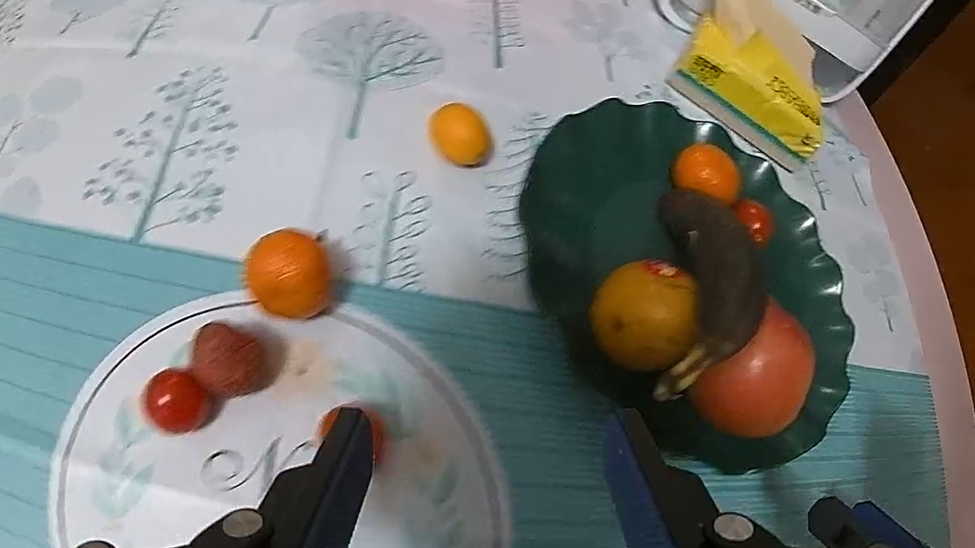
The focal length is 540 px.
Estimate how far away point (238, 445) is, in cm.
20.2
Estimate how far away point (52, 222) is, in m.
0.215
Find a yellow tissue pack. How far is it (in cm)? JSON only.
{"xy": [743, 71], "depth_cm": 36.1}
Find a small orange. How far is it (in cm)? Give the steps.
Position in the image: (287, 267)
Edge pixels: (287, 229), (287, 316)
Span in pixels = 316 - 229 = 87 px
Real span ≈ 3.6 cm
Depth = focal length · real span / span in pixels = 540 · 3.6 / 87 = 22.3 cm
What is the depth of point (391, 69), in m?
0.322
